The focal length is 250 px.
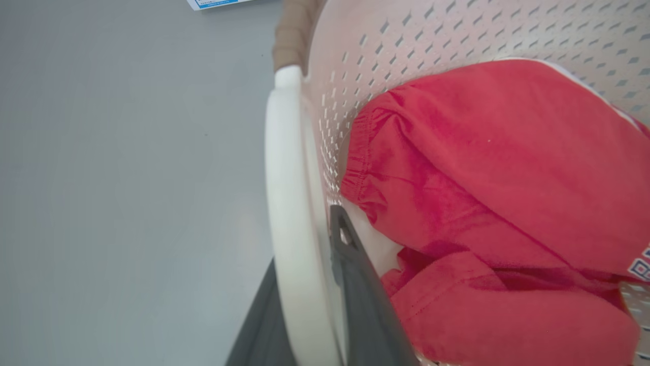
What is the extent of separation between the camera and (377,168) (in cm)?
15.8

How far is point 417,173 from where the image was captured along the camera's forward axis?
15.0cm

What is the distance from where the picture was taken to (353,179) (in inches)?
6.50

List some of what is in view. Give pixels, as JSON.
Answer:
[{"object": "white loop handle", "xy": [284, 203]}]

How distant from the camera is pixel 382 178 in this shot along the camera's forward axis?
0.512 ft
